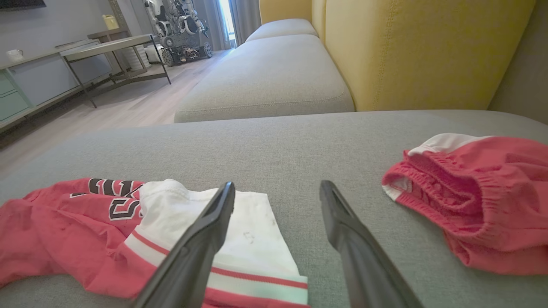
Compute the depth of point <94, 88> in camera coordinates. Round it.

Approx. 96 inches

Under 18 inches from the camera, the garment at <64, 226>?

Yes

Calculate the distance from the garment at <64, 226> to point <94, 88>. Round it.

Approx. 123 inches

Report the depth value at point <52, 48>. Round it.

Approx. 81 inches

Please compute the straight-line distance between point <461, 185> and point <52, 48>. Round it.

Approx. 134 inches

